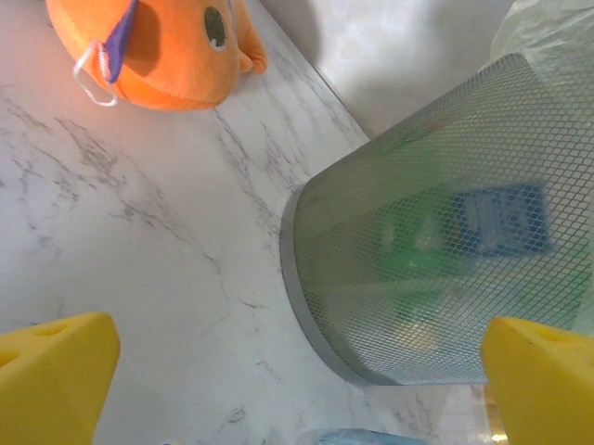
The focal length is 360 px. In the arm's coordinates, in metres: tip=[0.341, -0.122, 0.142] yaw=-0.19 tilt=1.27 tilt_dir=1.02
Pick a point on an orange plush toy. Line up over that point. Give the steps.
Orange plush toy: pixel (163, 55)
Going straight down, the gripper lands at: (88, 383)
Gap right in the image ≈ -0.038 m, after correcting for the viewing angle (in raw pixels, the point is right of the landing spot)
Gap up in the image ≈ 0.146 m
Image right, in the arm's axes = (cos(yaw), sin(yaw)) = (cos(-0.19), sin(-0.19)) = (0.982, -0.189)
Image up, in the arm's axes = (-sin(yaw), cos(yaw)) = (0.189, 0.982)
Move = gap right × image right + gap up × image up = -0.038 × (0.982, -0.189) + 0.146 × (0.189, 0.982) = (-0.010, 0.151) m
Goal = tip + move = (0.341, -0.122) + (-0.010, 0.151) = (0.331, 0.029) m
Length of the move = √((-0.010)² + 0.151²) = 0.151 m
Already lined up (within 0.02 m)? 0.151 ≥ 0.02, so no
